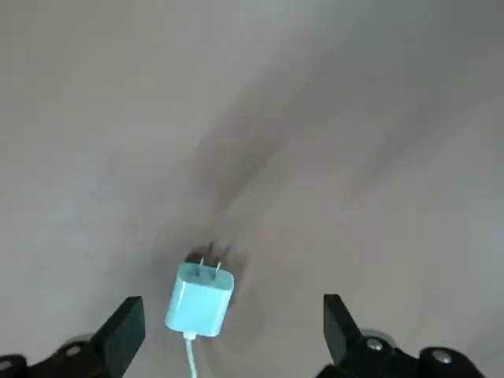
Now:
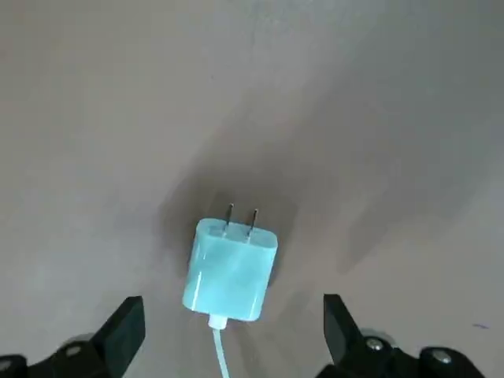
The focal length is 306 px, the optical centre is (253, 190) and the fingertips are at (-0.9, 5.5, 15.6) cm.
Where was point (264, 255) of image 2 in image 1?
[223, 294]
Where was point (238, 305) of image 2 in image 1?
[204, 326]
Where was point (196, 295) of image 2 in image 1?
[175, 320]
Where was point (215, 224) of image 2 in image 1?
[190, 270]
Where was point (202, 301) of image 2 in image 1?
[179, 322]
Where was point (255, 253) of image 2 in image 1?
[217, 293]
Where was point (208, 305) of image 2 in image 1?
[183, 327]
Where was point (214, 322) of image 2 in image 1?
[187, 337]
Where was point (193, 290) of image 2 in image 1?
[173, 313]
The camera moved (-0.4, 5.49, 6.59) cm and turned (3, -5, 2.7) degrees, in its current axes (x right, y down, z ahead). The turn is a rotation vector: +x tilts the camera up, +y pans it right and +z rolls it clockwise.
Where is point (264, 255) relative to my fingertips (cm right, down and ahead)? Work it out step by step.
Match in image 1: (223, 294)
Lens distortion: small
Corrected for the turn = (223, 294) rotated by (-3, 5, -2.7) degrees = (255, 312)
Disparity in y = 312 - 255 = 57 px
Pixels from centre = 312 - 190 = 122 px
Depth = (focal length * move down - pixels from centre * move ahead) / disparity = (306 * 5.49 - 122 * 6.59) / 57 = (1679.94 - 803.98) / 57 = 875.96 / 57 = 15.4 cm
Right of the camera = (x - centre x) * depth / focal length = (264 - 253) * 15.4 / 306 = 0.6 cm
Down from the camera = (y - centre y) * depth / focal length = (255 - 190) * 15.4 / 306 = 3.3 cm
Offset = (right, down, depth) - fingertips = (0.6, 3.3, 15.4) - (-0.9, 5.5, 15.6) = (1.5, -2.2, -0.2) cm
Between the fingers? no
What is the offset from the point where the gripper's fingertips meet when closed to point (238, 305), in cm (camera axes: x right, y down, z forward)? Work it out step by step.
Match in image 1: (204, 326)
Lens distortion: small
Corrected for the turn = (204, 326) rotated by (-3, 5, -2.7) degrees = (237, 346)
Disparity in y = 346 - 305 = 41 px
Pixels from centre = 346 - 190 = 156 px
Depth = (focal length * move down - pixels from centre * move ahead) / disparity = (306 * 5.49 - 156 * 6.59) / 41 = (1679.94 - 1028.04) / 41 = 651.9 / 41 = 15.9 cm
Right of the camera = (x - centre x) * depth / focal length = (238 - 253) * 15.9 / 306 = -0.8 cm
Down from the camera = (y - centre y) * depth / focal length = (305 - 190) * 15.9 / 306 = 6.0 cm
Offset = (right, down, depth) - fingertips = (-0.8, 6.0, 15.9) - (-0.9, 5.5, 15.6) = (0.1, 0.5, 0.3) cm
Between the fingers? yes
